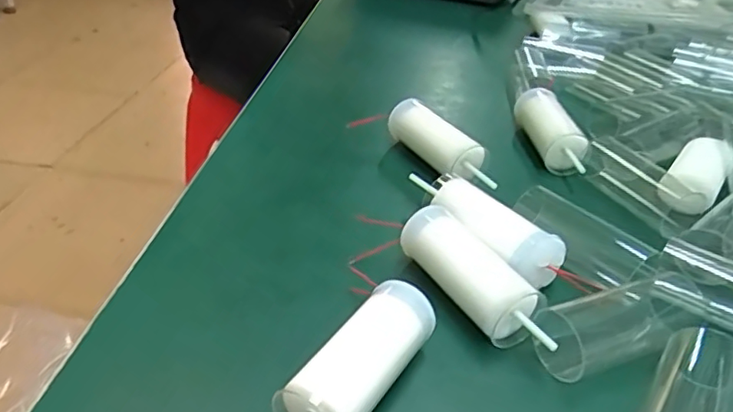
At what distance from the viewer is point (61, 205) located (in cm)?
148.9

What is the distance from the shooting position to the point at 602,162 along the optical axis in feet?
0.88

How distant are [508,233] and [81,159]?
1.76 meters

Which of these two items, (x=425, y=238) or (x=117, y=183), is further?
(x=117, y=183)

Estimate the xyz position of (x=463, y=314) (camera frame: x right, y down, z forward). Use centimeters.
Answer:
(3.1, 3.5, 19.6)

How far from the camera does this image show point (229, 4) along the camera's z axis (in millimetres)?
984

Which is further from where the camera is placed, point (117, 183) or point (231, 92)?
point (117, 183)

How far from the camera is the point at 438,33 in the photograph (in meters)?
0.46

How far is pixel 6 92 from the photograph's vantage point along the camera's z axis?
2031 mm

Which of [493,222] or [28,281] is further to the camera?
[28,281]

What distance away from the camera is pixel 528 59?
38.0cm

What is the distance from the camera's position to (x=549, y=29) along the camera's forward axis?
417 millimetres

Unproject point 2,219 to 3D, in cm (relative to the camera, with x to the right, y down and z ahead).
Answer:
(-89.7, 3.3, 143.2)

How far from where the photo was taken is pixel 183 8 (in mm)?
1028

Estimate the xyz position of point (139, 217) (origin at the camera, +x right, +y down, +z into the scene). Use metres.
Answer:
(-0.565, 0.029, 1.464)

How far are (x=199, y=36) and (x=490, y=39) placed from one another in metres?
0.73

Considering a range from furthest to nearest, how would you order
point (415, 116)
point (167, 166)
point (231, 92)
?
point (167, 166)
point (231, 92)
point (415, 116)

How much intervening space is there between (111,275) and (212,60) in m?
0.58

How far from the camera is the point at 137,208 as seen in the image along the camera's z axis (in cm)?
148.6

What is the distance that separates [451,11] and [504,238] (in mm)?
332

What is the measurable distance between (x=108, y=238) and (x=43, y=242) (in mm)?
146

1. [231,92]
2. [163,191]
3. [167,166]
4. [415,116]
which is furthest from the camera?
[167,166]

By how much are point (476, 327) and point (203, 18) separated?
0.93 m
